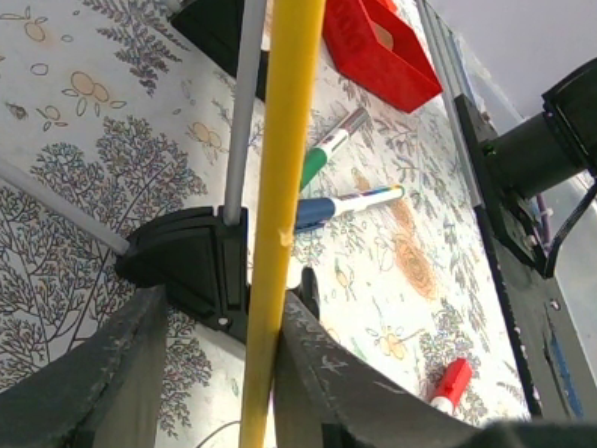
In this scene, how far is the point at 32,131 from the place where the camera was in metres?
0.20

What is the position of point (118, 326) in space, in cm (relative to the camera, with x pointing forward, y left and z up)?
(11.0, 3.1, -1.8)

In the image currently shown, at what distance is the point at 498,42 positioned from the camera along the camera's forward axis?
88.5 centimetres

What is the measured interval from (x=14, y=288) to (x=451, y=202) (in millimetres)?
385

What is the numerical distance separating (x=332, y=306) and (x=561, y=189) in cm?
63.9

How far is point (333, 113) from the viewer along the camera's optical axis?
1.317 feet

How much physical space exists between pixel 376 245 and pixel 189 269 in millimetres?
174

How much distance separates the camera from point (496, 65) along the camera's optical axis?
2.984 ft

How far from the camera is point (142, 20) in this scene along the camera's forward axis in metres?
0.28

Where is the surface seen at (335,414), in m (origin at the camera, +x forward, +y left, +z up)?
(0.077, -0.004, -0.022)

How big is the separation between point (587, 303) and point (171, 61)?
0.53 metres

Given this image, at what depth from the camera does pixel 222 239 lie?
7.45 inches

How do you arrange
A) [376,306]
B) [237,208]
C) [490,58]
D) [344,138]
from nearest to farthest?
[237,208] < [376,306] < [344,138] < [490,58]

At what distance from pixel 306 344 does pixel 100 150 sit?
0.14m

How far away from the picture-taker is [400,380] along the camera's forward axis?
0.991ft

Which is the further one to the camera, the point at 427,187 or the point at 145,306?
the point at 427,187

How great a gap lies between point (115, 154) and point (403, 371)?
169mm

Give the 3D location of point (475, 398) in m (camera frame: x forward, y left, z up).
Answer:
(0.356, -0.093, -0.093)

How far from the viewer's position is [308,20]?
85 mm

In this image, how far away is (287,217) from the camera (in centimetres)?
10.4

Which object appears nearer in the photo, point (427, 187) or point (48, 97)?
point (48, 97)

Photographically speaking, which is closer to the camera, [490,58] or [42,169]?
[42,169]

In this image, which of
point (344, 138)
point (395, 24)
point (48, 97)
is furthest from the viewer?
point (395, 24)
